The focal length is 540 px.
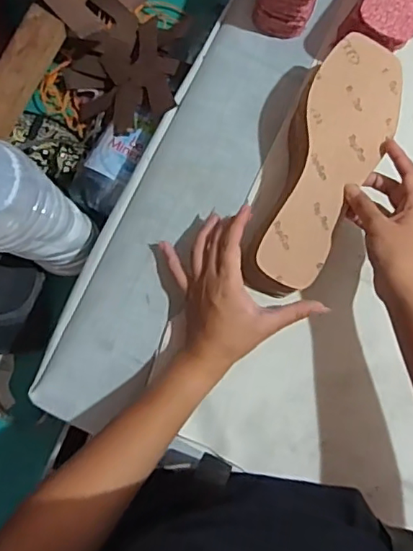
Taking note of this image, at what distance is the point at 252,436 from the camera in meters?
0.505

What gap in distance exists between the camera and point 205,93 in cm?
56.9

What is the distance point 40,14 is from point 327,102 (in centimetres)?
30.6

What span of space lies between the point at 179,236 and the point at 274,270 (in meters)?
0.109

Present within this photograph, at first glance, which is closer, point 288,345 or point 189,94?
point 288,345

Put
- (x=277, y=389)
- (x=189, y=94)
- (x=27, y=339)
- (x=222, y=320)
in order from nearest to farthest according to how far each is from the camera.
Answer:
(x=222, y=320) < (x=277, y=389) < (x=189, y=94) < (x=27, y=339)

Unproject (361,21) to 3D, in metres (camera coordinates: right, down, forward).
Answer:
(0.151, -0.248, 0.487)

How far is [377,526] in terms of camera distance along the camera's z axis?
391 mm

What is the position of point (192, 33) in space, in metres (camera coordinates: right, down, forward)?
(-0.018, -0.295, 0.625)

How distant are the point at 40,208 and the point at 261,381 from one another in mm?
253

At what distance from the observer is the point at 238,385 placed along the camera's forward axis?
0.512m

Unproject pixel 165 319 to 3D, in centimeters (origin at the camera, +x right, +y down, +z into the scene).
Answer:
(-3.8, 4.0, 53.3)

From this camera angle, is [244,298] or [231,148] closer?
[244,298]

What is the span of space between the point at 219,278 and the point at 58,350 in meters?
0.179

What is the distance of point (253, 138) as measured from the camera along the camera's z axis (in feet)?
1.822

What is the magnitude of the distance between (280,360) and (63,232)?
243 mm

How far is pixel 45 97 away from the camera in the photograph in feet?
2.360

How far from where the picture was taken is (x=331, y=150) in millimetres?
480

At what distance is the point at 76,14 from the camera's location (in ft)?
1.764

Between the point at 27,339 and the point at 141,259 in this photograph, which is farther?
the point at 27,339

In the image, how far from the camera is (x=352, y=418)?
1.672ft

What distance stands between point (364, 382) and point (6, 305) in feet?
1.337

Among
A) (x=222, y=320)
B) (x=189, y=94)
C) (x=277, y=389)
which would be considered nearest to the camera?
(x=222, y=320)
